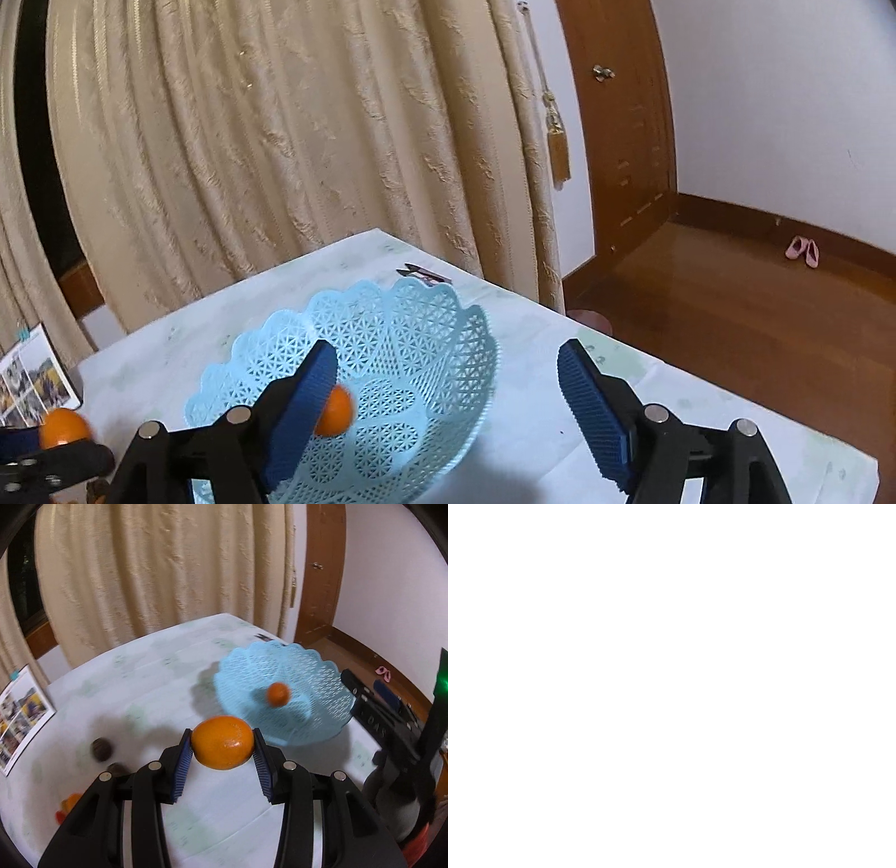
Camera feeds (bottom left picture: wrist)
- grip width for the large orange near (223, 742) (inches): 1.5
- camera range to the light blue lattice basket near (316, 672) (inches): 11.2
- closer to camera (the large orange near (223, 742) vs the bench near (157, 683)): large orange
